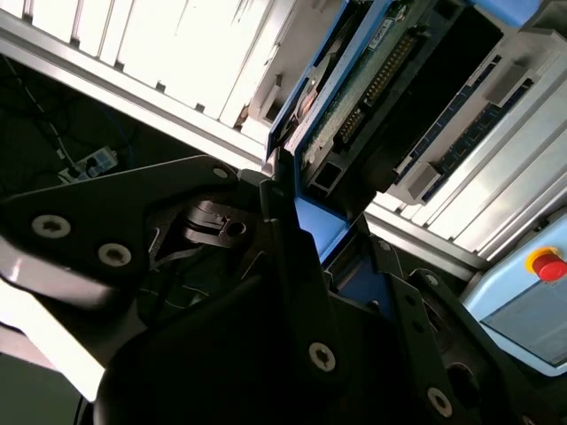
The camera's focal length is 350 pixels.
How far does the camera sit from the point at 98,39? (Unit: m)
0.305 m, roughly.
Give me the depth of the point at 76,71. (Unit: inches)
Around 12.6 in.
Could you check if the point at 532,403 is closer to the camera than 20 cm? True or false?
true
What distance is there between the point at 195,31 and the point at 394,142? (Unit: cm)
Straight line: 25.2 cm.
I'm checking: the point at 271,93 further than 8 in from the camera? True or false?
true
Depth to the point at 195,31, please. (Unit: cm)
I'd estimate 30.2 cm.
